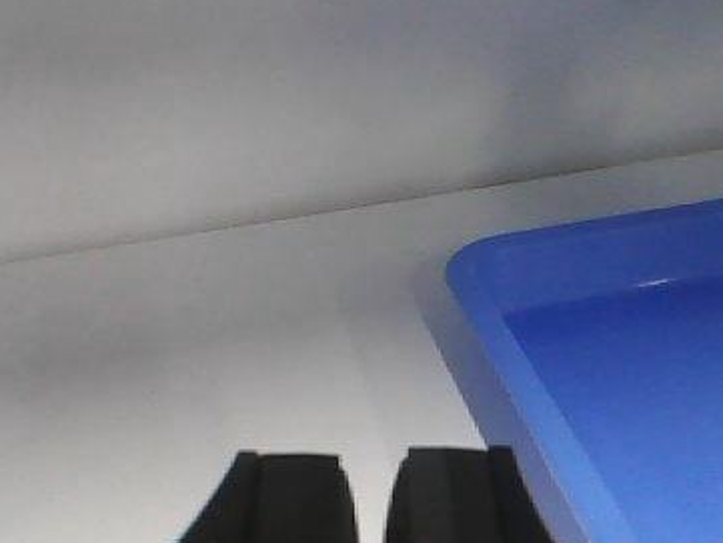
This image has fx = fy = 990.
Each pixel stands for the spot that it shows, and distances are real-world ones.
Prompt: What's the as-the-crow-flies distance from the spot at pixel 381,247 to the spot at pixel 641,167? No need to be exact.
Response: 7 inches.

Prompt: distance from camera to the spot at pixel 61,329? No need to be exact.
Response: 19 inches.

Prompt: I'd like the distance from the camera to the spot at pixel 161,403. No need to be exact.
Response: 17 inches.

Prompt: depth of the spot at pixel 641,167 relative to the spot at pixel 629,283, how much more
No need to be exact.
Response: 5 inches.

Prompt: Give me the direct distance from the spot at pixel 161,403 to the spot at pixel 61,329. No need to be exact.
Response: 4 inches.

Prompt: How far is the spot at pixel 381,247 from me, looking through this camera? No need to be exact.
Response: 21 inches.

